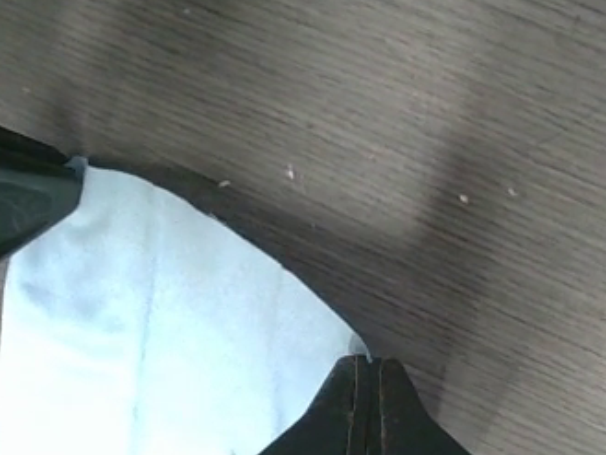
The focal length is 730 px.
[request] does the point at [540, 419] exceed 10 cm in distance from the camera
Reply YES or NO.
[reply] YES
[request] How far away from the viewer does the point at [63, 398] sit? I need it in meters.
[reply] 0.223 m
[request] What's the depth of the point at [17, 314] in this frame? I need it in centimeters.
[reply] 22.3 cm
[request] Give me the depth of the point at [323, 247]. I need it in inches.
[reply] 7.5 in
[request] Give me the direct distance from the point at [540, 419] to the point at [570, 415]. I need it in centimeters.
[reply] 0.8 cm
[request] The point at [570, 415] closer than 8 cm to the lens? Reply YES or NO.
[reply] NO
